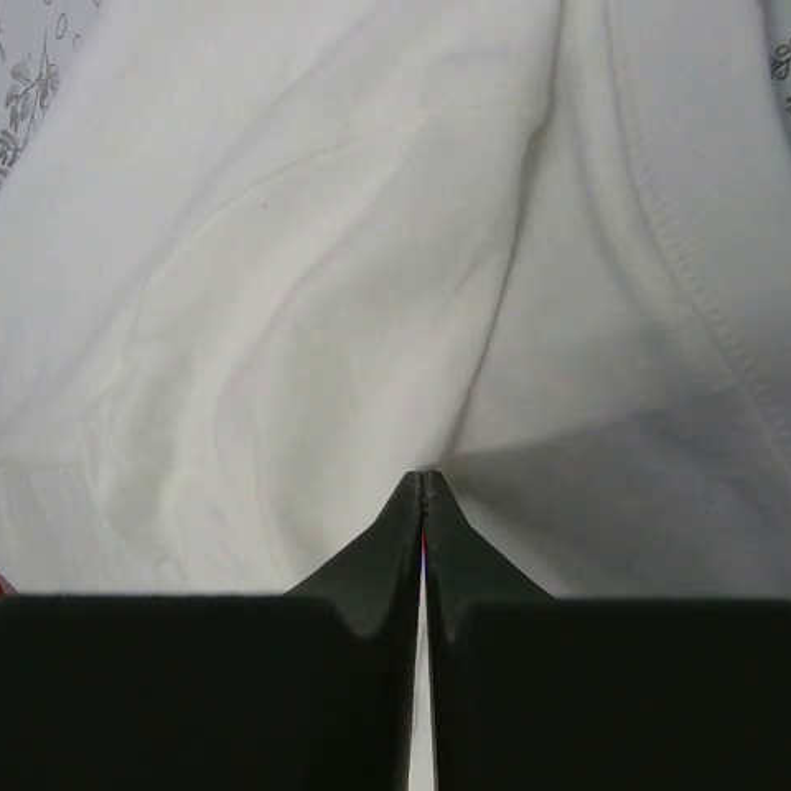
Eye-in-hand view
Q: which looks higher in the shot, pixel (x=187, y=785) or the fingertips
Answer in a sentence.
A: The fingertips are higher in the shot.
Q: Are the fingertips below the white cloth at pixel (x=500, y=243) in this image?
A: Yes.
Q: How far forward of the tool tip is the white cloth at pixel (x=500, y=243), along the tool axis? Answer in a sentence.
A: Only counting the approach direction, the white cloth at pixel (x=500, y=243) is forward of the fingertip plane by 2.0 cm.
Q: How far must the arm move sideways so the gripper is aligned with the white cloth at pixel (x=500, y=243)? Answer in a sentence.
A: To line the gripper up with the white cloth at pixel (x=500, y=243), it needs to move 1.5 cm right.
